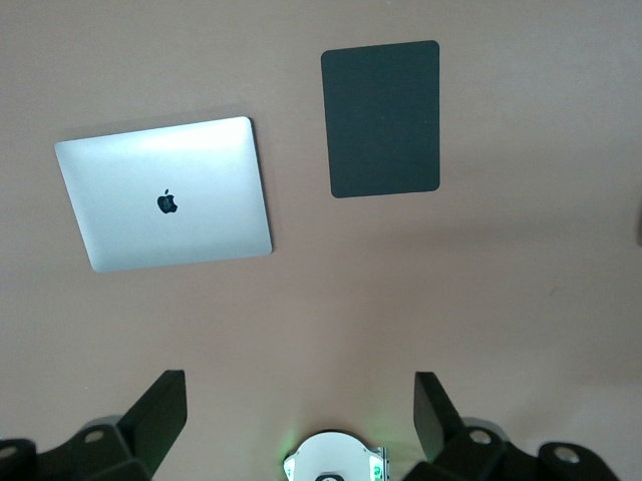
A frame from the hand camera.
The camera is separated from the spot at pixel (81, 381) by seven hundred eighteen millimetres.
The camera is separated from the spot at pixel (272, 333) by six hundred seventy-five millimetres.
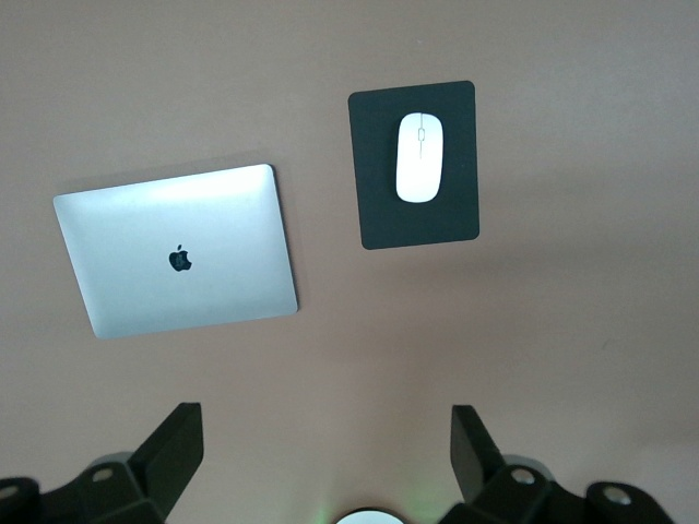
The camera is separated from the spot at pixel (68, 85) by five hundred forty-five millimetres.
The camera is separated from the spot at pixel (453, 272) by six hundred six millimetres.
